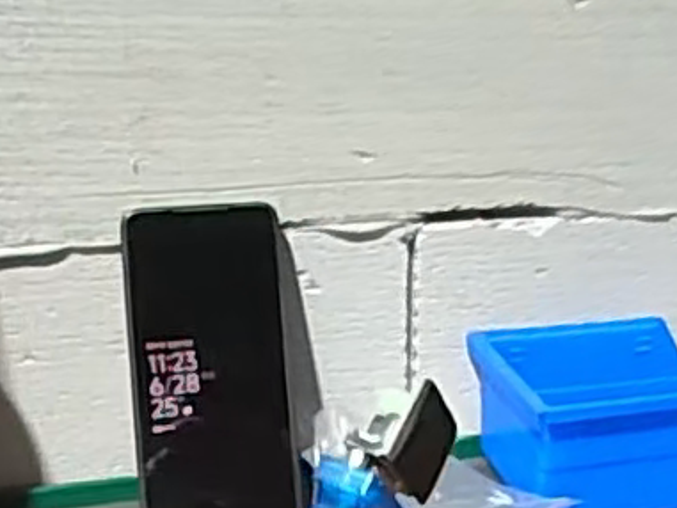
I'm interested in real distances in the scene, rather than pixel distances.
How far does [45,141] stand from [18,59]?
39 millimetres

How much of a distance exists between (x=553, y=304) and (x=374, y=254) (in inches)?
4.27

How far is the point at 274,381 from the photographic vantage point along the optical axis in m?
0.540

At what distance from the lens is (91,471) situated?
56.3 cm

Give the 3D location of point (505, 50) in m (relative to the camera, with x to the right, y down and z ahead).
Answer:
(0.086, -0.105, 0.563)

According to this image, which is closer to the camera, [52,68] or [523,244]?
[52,68]

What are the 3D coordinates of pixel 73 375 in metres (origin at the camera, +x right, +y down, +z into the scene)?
(-0.133, 0.061, 0.548)

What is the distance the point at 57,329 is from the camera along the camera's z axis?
541 millimetres

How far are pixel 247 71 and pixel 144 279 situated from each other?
4.46 inches

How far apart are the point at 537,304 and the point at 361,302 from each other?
10.0 cm

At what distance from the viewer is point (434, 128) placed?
1.853ft

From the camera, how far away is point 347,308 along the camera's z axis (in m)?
0.577

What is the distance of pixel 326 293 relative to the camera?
0.571 m

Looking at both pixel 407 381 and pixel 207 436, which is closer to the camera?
pixel 207 436

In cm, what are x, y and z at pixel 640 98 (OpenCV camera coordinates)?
(16.5, -8.5, 59.2)

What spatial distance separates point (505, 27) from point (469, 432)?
0.715 feet

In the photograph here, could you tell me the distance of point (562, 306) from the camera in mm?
604

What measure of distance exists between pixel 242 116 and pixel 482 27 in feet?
0.429

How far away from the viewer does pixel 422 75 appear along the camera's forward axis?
21.88 inches

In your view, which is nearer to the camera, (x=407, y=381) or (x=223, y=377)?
(x=223, y=377)

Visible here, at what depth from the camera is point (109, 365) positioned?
55.2 cm
